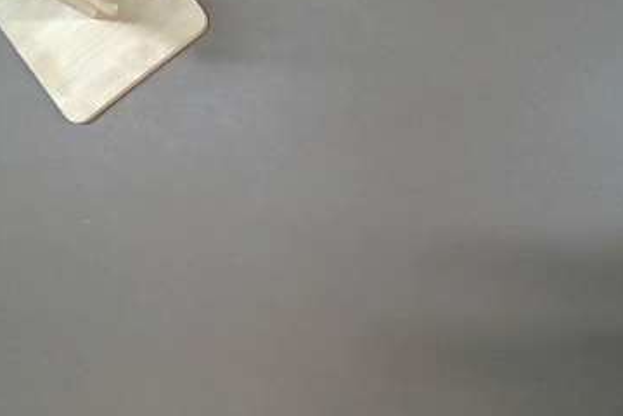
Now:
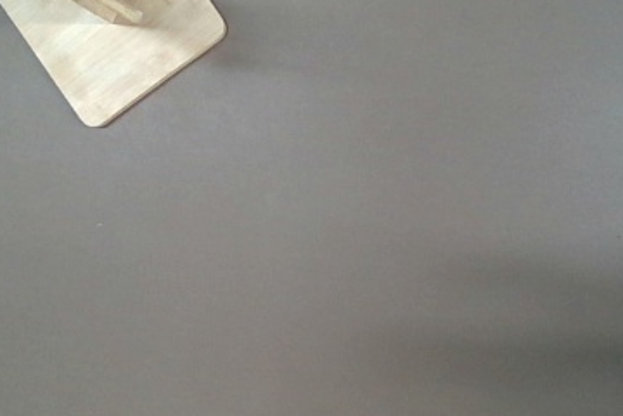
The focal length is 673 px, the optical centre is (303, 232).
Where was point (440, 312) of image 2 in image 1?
[429, 300]
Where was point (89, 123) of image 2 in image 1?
[73, 120]
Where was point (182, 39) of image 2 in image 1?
[164, 32]
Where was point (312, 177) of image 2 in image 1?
[298, 168]
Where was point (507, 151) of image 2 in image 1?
[493, 137]
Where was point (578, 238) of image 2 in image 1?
[566, 222]
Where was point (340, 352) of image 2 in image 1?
[330, 343]
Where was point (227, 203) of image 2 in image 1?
[214, 196]
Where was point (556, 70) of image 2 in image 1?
[540, 54]
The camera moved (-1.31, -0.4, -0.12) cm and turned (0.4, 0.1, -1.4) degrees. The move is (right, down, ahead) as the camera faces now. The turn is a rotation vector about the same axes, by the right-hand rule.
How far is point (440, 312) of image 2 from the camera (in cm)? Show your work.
Match in image 1: (429, 300)
Lens distortion: small
Corrected for the turn = (429, 300) rotated by (-0.4, -0.1, 1.4) degrees = (426, 308)
Disparity in x = 426 - 440 = -14 px
Pixels from centre = 426 - 303 = 123 px
Depth = (focal length · move right - pixels from centre · move ahead) / disparity = (673 · (-1.31) - 123 · (-0.12)) / (-14) = (-881.63 - (-14.76)) / (-14) = -866.87 / (-14) = 61.9 cm
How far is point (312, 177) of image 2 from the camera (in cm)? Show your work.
Match in image 1: (298, 168)
Lens distortion: small
Corrected for the turn = (298, 168) rotated by (-0.4, -0.1, 1.4) degrees = (298, 173)
Disparity in x = 298 - 312 = -14 px
Pixels from centre = 298 - 303 = -5 px
Depth = (focal length · move right - pixels from centre · move ahead) / disparity = (673 · (-1.31) - (-5) · (-0.12)) / (-14) = (-881.63 - 0.6) / (-14) = -882.23 / (-14) = 63.0 cm
